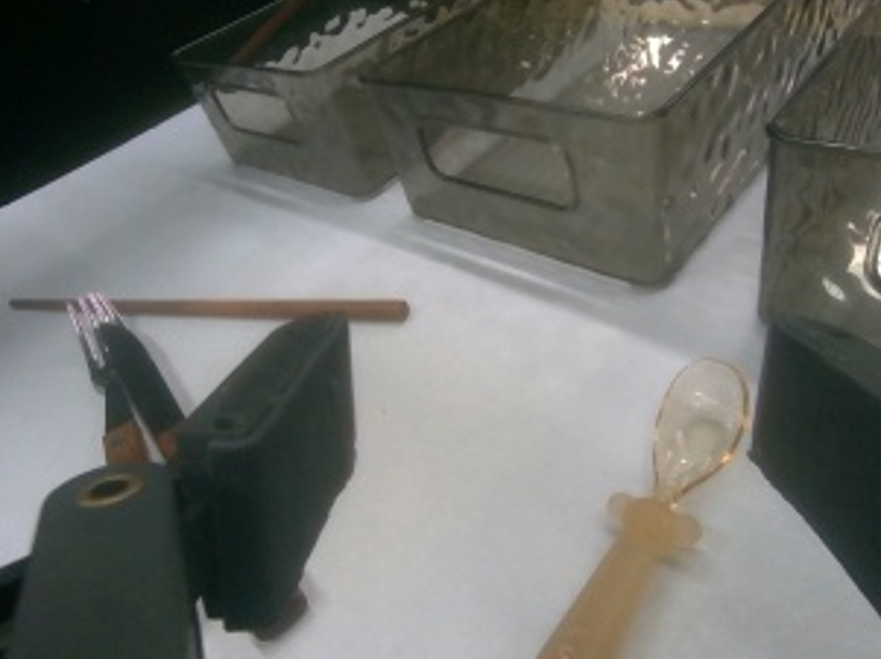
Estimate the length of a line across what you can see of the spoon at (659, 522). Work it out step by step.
True size ≈ 2.6 cm
Endpoints: (613, 501), (696, 539)
Apparent size = √((696 − 613)² + (539 − 501)²) = 91 px
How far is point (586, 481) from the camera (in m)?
0.201
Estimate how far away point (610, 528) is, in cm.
18.8
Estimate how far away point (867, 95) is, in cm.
25.9
